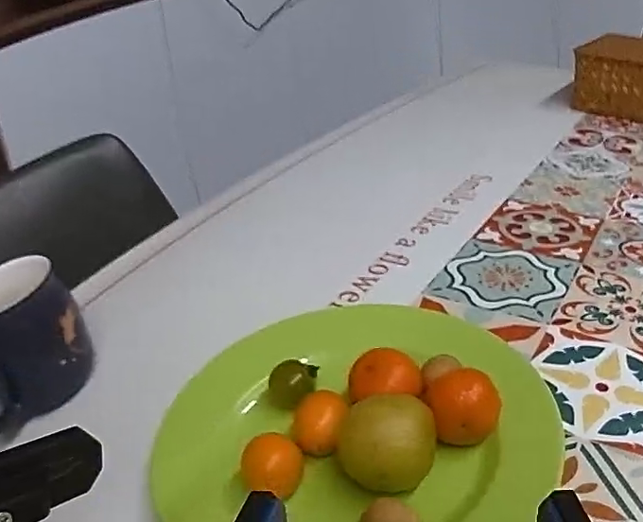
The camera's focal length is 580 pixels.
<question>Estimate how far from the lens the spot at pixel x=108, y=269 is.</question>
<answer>529mm</answer>
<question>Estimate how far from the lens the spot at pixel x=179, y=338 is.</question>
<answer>421mm</answer>
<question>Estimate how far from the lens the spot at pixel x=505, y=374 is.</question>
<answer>312mm</answer>
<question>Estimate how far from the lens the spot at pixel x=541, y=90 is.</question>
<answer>893mm</answer>
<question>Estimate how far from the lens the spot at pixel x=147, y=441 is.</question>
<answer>333mm</answer>
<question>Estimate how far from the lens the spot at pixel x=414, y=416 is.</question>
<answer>255mm</answer>
